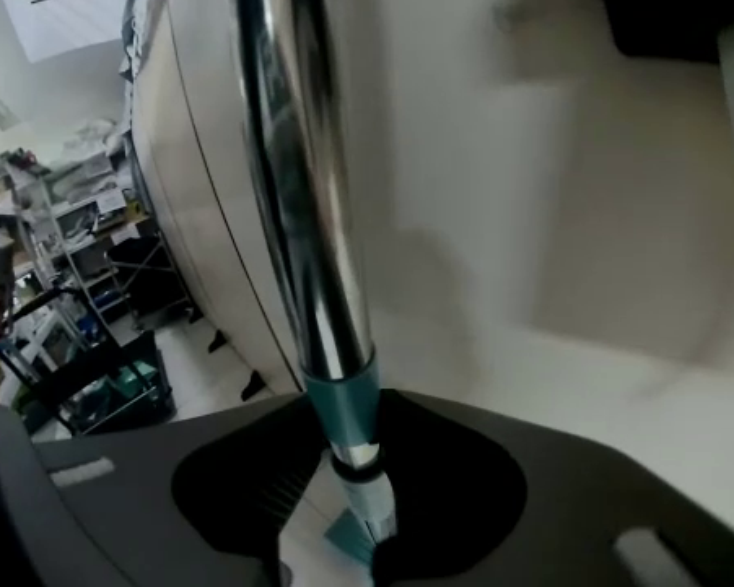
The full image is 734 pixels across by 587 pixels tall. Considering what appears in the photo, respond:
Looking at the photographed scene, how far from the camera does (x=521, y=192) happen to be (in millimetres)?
112

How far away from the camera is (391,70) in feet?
0.369

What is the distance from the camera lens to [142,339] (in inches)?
53.18

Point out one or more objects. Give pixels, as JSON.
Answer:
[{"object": "long metal handle", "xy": [300, 189]}, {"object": "teal collar", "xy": [347, 423]}]

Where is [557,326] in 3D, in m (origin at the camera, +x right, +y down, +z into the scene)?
(0.120, 0.022, 0.136)

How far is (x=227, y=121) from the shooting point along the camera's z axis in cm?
23.9

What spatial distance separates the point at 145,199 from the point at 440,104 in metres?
2.060

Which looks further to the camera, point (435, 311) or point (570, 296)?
point (435, 311)

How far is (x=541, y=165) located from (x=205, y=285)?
1219 mm

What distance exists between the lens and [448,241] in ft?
0.509

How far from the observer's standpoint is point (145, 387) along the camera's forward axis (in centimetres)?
87.6

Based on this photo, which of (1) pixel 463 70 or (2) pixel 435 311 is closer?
(1) pixel 463 70

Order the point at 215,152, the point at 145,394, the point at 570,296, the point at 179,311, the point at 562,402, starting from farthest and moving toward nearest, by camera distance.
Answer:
the point at 179,311 > the point at 145,394 > the point at 215,152 > the point at 562,402 > the point at 570,296

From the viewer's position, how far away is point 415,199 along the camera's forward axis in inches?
6.04

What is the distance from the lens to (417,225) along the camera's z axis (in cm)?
16.4

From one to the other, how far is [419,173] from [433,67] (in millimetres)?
62

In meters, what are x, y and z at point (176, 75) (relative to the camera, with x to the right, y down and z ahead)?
(-0.340, -0.391, 0.270)

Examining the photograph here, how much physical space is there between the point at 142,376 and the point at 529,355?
1389 mm
